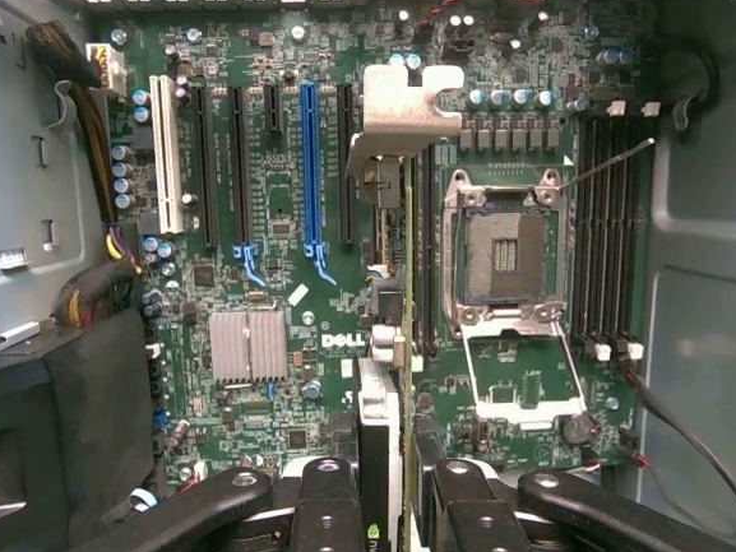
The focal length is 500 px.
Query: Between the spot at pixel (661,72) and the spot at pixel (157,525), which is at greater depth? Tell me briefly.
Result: My answer is the spot at pixel (661,72).
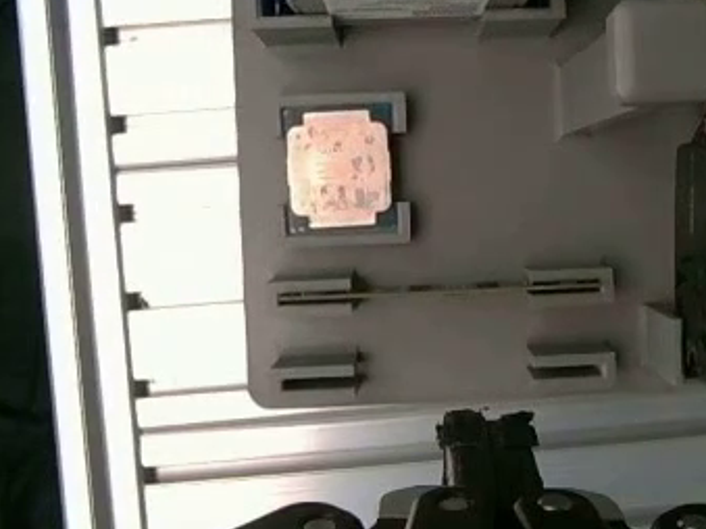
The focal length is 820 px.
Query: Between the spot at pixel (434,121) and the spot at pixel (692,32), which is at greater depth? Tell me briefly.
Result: My answer is the spot at pixel (434,121).
